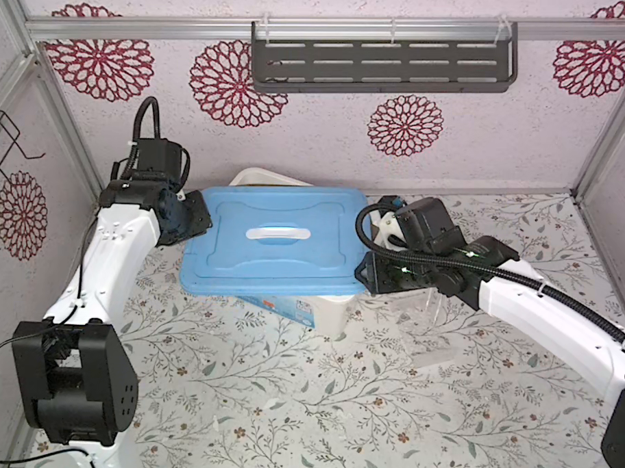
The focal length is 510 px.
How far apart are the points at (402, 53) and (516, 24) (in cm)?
20.7
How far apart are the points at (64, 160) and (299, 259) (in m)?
0.636
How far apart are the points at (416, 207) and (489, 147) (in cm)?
62.7
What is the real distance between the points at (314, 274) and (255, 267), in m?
0.106
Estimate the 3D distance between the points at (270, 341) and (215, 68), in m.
0.557
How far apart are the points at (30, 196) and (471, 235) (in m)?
0.929
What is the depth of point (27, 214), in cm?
99.3
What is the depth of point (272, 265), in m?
0.881
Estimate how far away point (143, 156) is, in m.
0.706
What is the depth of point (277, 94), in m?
1.085
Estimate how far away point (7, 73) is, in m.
0.918
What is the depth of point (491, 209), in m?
1.216
